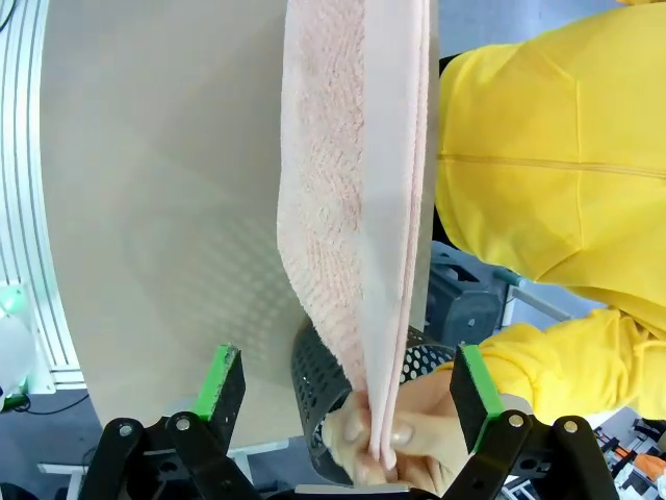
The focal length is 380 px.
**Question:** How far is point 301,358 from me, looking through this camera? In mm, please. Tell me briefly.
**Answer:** 537 mm.

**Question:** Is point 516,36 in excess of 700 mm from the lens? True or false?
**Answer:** true

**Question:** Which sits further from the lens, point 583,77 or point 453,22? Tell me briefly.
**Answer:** The farther one is point 453,22.

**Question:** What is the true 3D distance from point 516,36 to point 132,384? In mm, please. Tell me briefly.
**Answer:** Around 2086 mm.

